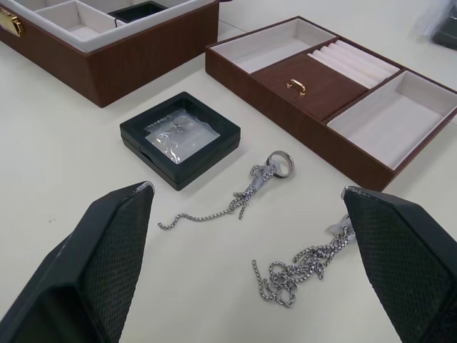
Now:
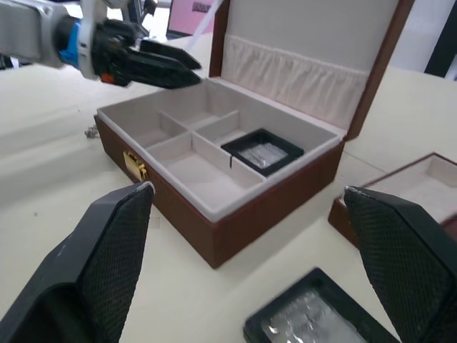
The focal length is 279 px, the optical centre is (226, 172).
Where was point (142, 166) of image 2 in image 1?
[14, 18]
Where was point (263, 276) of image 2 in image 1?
[144, 108]
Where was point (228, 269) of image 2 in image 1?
[114, 106]
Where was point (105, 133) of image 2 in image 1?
out of view
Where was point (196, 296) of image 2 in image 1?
[84, 124]
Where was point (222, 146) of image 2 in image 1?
[108, 13]
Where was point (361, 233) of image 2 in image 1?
on the gripper
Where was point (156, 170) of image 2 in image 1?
[27, 17]
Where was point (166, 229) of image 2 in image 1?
[55, 83]
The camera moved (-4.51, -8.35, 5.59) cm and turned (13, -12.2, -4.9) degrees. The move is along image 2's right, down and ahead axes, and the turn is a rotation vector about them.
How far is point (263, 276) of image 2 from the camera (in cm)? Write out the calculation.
Same point in image 1: (144, 108)
Lens distortion: small
With the camera's turn undone = (144, 108) rotated by (-13, 12.2, 4.9) degrees = (210, 170)
Parallax in y = 170 - 276 = -106 px
Pixels from centre = 170 - 172 = -2 px
Depth = (focal length * move down - pixels from centre * move ahead) / parallax = (279 * (-8.35) - (-2) * 5.59) / (-106) = (-2329.65 - (-11.18)) / (-106) = -2318.47 / (-106) = 21.9 cm
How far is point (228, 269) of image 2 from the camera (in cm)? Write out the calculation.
Same point in image 1: (114, 106)
Lens distortion: small
With the camera's turn undone = (114, 106) rotated by (-13, 12.2, 4.9) degrees = (184, 166)
Parallax in y = 166 - 269 = -103 px
Pixels from centre = 166 - 172 = -6 px
Depth = (focal length * move down - pixels from centre * move ahead) / parallax = (279 * (-8.35) - (-6) * 5.59) / (-103) = (-2329.65 - (-33.54)) / (-103) = -2296.11 / (-103) = 22.3 cm
